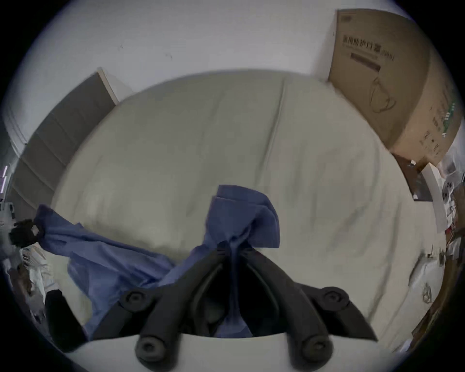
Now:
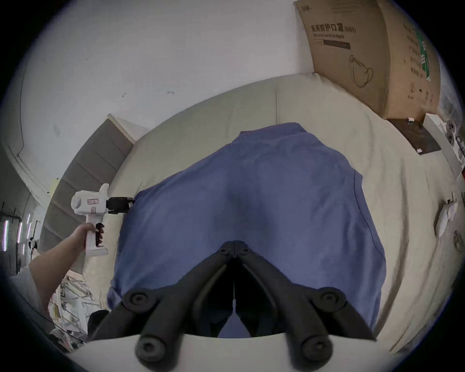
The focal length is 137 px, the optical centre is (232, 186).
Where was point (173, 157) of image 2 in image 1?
[145, 128]
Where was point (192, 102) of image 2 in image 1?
[188, 73]
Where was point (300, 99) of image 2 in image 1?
[308, 102]
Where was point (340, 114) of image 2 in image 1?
[348, 134]
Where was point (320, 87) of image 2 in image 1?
[331, 98]
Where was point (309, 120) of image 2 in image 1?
[313, 128]
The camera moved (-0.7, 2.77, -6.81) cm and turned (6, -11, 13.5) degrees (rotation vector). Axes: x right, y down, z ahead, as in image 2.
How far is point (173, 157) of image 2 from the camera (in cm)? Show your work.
Same point in image 1: (145, 128)
Lens distortion: too large to triangulate
Depth ~ 46.5 cm
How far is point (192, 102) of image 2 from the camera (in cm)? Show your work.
Same point in image 1: (188, 73)
Lens distortion: too large to triangulate
Depth ~ 79.6 cm
